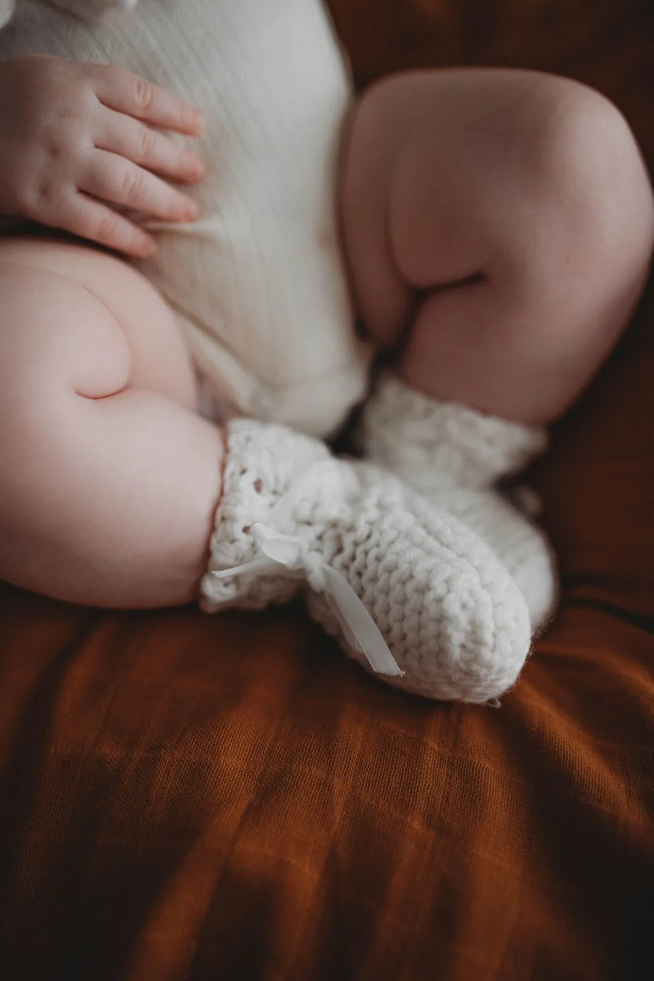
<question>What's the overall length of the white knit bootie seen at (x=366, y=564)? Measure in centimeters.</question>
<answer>9.3</answer>
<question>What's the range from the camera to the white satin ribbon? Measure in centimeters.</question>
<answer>24.1</answer>
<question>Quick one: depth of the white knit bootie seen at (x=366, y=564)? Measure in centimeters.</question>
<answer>24.0</answer>
